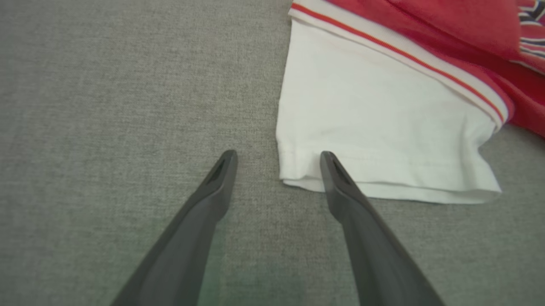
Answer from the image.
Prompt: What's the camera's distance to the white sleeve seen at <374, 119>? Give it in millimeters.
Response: 121

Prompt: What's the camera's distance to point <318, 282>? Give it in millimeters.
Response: 89

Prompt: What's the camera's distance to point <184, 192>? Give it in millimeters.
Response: 94

